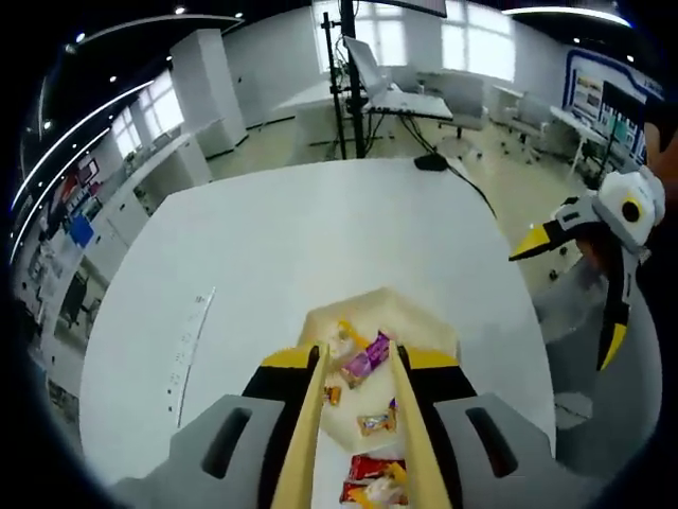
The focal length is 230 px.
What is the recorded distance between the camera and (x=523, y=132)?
1860 mm

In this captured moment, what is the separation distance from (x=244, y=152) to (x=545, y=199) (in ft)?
13.591

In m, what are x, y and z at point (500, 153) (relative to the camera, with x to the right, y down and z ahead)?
(1.849, -1.252, 2.221)

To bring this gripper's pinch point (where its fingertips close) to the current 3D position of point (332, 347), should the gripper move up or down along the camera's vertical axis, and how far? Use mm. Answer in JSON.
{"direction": "down", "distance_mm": 67}

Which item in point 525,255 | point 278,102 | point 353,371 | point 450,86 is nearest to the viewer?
point 525,255

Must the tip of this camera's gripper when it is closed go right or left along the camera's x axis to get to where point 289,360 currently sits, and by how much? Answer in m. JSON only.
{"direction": "left", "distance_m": 0.026}

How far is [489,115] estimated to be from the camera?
3.148 meters

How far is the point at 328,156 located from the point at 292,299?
235.8 centimetres

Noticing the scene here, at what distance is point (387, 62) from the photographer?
295.6cm

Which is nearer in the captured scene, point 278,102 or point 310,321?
point 310,321

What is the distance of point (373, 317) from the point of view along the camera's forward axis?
1.001ft

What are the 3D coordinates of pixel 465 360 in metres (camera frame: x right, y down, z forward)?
(0.147, 0.145, 0.249)

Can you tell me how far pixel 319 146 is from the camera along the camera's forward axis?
263.2 centimetres

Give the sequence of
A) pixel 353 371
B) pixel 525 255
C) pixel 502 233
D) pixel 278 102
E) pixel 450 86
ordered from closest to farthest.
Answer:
pixel 525 255
pixel 353 371
pixel 502 233
pixel 450 86
pixel 278 102

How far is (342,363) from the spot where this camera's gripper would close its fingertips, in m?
0.159

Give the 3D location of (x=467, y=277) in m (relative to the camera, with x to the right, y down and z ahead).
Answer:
(0.184, 0.042, 0.334)

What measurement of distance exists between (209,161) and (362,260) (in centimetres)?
423.5

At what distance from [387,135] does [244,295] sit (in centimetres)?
275.3

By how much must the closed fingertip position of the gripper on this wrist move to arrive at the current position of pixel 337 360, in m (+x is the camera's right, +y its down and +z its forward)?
(-0.020, 0.083, 0.129)

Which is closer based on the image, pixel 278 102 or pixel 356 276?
pixel 356 276

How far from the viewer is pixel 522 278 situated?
31.3 centimetres

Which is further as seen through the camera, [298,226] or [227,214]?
[227,214]

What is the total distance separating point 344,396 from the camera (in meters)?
0.236

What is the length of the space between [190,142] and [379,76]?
2.595m

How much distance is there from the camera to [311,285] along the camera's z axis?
14.14 inches

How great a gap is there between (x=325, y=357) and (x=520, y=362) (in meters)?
0.301

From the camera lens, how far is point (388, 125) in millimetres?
2460
